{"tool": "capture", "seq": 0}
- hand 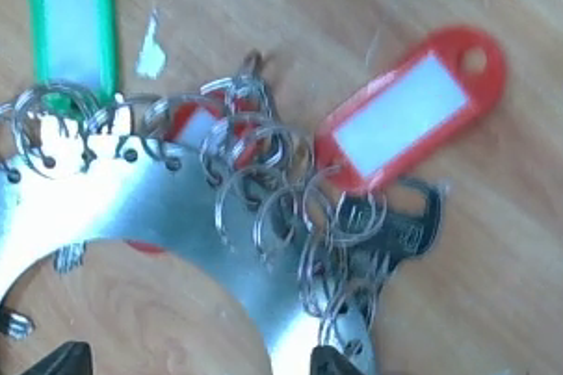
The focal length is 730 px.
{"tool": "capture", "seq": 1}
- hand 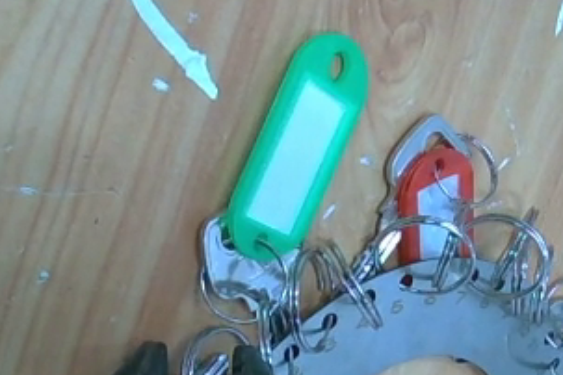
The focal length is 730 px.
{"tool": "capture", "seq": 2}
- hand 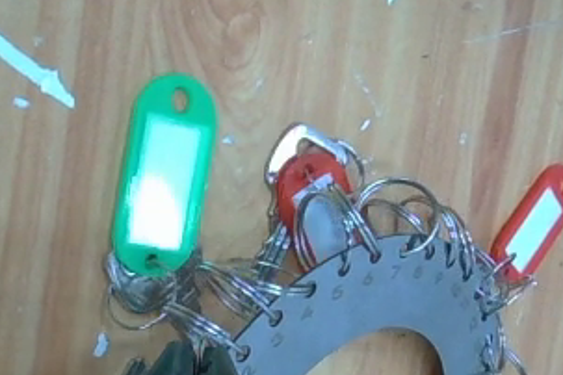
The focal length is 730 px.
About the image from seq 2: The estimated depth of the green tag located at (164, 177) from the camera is 17.4 cm.
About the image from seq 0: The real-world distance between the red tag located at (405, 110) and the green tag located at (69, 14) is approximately 8.9 cm.
